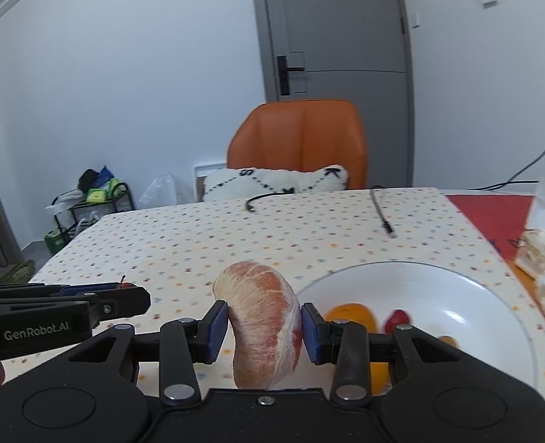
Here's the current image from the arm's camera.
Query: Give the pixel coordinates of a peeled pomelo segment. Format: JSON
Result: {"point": [264, 324]}
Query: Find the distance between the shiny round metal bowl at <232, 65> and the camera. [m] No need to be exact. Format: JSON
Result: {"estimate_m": null}
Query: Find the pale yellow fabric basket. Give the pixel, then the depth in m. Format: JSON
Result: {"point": null, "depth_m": null}
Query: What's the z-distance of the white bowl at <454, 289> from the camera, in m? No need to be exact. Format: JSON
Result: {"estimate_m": 0.22}
